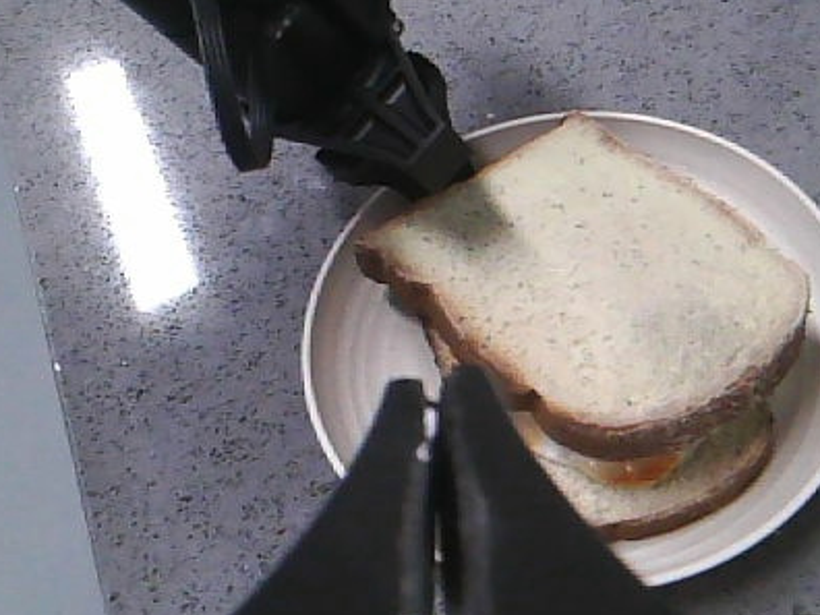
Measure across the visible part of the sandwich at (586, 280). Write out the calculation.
Real span ≈ 14.3 cm
Endpoints: (481, 171), (763, 466)
Apparent span = sqrt((763 - 481)^2 + (466 - 171)^2) = 408 px
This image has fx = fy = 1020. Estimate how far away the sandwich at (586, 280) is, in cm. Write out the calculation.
Depth = focal length * real span / apparent span = 1020 * 14.3 / 408 = 35.8 cm
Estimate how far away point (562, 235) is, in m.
0.359
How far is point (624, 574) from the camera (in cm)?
7.3
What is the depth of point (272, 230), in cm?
45.4
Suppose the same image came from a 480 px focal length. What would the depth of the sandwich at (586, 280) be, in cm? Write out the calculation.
Depth = focal length * real span / apparent span = 480 * 14.3 / 408 = 16.8 cm
